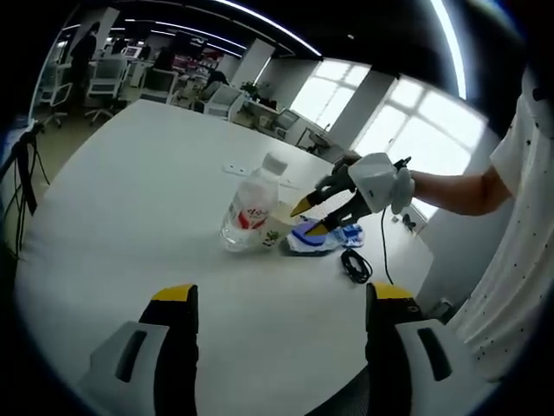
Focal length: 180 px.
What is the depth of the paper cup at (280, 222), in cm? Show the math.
Real span ≈ 9.3 cm
Edges: (262, 246), (293, 207)
Span in pixels = √((293 - 262)² + (246 - 207)²) = 50 px
Depth = focal length × real span / span in pixels = 180 × 9.3 / 50 = 33.5 cm
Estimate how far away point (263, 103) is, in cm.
332.5
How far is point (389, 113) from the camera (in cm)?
228.7
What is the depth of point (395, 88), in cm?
217.5
